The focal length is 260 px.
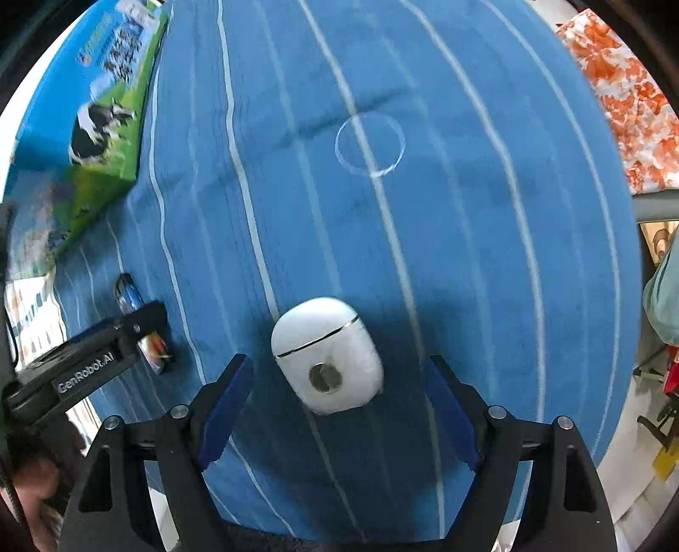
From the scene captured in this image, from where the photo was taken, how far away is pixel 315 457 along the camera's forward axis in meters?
0.175

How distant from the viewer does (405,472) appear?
0.553 feet

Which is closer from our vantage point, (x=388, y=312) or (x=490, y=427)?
(x=490, y=427)

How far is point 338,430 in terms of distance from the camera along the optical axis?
166 millimetres

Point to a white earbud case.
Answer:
(326,354)

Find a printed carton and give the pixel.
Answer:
[102, 110]

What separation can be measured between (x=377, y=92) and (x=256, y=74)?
8.7 centimetres

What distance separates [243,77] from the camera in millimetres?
130

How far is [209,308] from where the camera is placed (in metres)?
0.162

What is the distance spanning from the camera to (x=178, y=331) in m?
0.171

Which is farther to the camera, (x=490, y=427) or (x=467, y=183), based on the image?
(x=467, y=183)

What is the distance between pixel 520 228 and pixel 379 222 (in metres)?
0.087

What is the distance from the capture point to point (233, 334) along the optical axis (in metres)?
0.164

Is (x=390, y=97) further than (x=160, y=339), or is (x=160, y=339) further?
(x=160, y=339)

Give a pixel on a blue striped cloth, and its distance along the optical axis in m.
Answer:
[424, 212], 0.134 m

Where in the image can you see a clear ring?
(369,144)

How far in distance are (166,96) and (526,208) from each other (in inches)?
11.00

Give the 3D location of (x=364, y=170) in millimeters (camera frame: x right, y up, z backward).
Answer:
(14, 66, -136)

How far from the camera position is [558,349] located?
0.445 ft

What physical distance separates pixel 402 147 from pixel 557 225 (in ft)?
0.368

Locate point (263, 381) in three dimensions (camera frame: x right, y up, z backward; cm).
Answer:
(-5.3, -6.4, -16.8)
